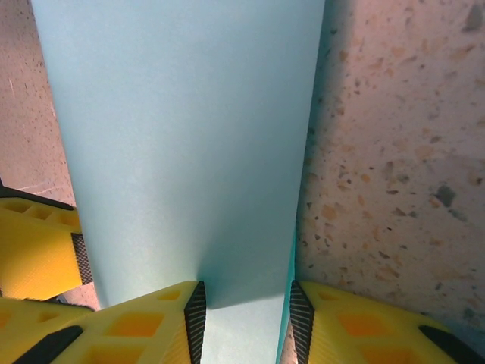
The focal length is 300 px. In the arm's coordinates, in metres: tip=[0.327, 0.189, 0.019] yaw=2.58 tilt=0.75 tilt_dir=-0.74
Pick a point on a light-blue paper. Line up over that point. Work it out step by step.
Light-blue paper: at (183, 96)
Where the gripper would land: (262, 284)
Offset right in the image ~ -0.022 m
Offset up in the image ~ 0.059 m
Image right, in the arm's axes = (cos(yaw), sin(yaw)) = (cos(2.58), sin(2.58)) = (-0.846, 0.533)
Image up, in the arm's axes = (-sin(yaw), cos(yaw)) = (-0.533, -0.846)
Move = offset right * image right + offset up * image up = -0.022 * (-0.846, 0.533) + 0.059 * (-0.533, -0.846) = (-0.013, -0.062) m
Target = tip + move = (0.327, 0.189) + (-0.013, -0.062) = (0.314, 0.127) m
Distance to move = sqrt((-0.013)**2 + (-0.062)**2) = 0.063 m
Already lined up (within 0.02 m)? 0.063 >= 0.02, so no
